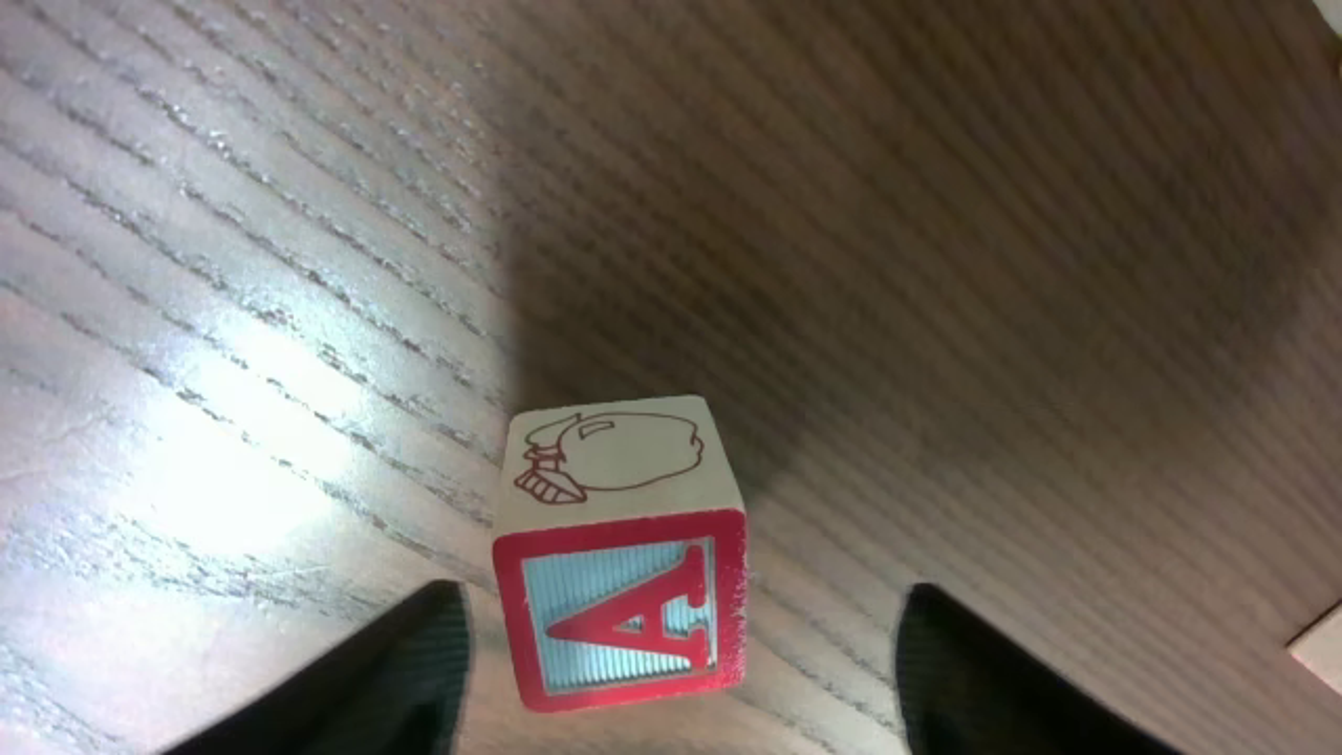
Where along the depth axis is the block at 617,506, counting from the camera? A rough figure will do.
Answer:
8 centimeters
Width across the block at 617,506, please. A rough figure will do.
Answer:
3 centimeters
